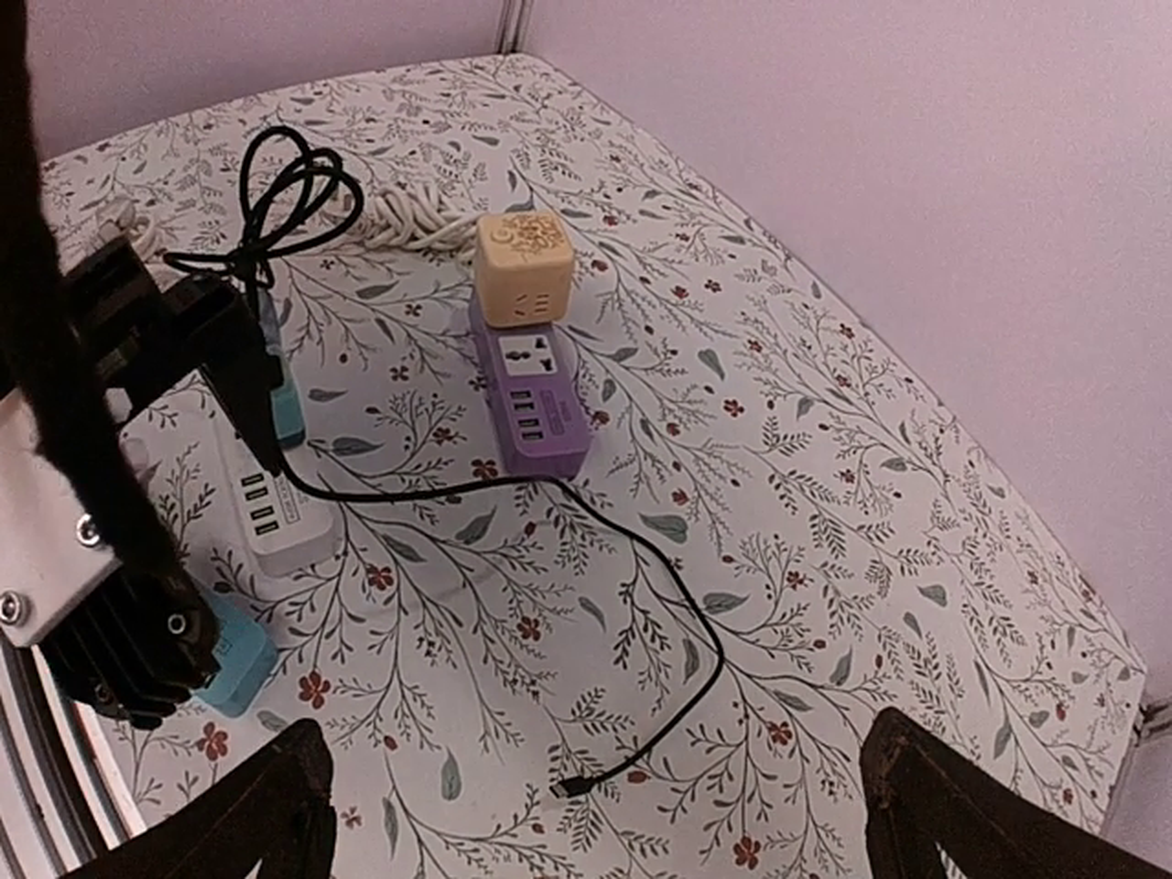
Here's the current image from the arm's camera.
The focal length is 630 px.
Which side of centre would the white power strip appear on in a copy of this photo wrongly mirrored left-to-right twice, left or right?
Left
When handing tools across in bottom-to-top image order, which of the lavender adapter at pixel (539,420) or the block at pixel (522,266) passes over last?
The block
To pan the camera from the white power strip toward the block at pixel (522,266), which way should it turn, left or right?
Right
